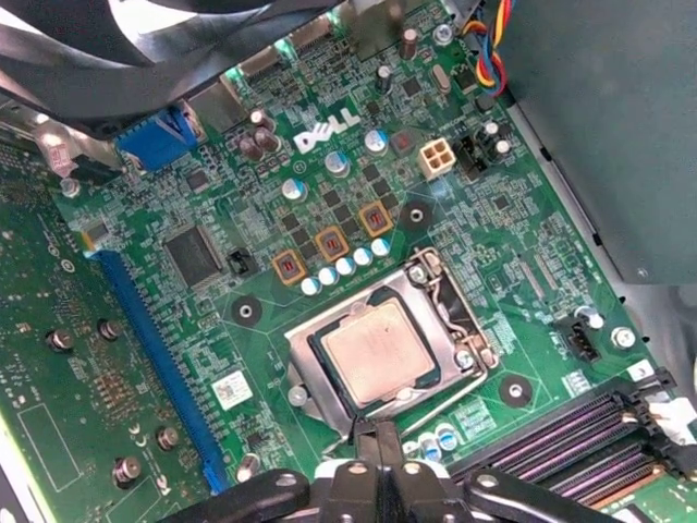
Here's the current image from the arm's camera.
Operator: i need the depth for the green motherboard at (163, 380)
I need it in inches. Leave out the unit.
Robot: 6
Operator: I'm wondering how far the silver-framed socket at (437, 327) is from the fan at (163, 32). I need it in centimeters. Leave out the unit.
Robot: 13
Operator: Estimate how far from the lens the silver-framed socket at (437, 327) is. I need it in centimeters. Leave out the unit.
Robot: 16
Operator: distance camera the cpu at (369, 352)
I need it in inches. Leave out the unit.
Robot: 6
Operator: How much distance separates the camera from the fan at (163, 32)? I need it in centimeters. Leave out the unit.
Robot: 11
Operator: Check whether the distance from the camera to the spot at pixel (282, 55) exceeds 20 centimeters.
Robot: nope
